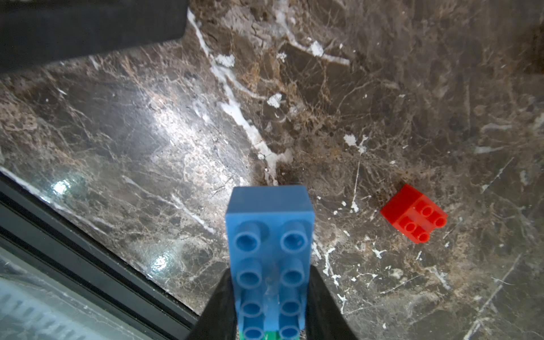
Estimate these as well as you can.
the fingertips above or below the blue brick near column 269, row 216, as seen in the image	below
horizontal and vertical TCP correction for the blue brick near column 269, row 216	left: 0.1 cm and up: 4.4 cm
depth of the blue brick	6.8 cm
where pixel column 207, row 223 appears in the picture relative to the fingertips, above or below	above
